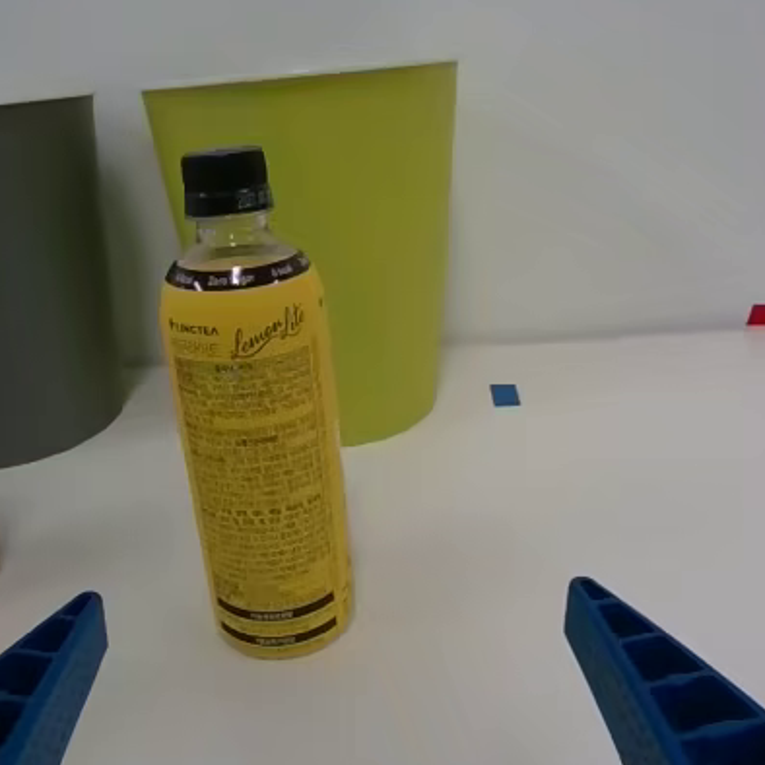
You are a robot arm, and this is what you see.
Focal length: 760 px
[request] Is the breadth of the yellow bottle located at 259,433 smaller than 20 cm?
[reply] yes
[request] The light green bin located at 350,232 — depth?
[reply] 43.9 cm
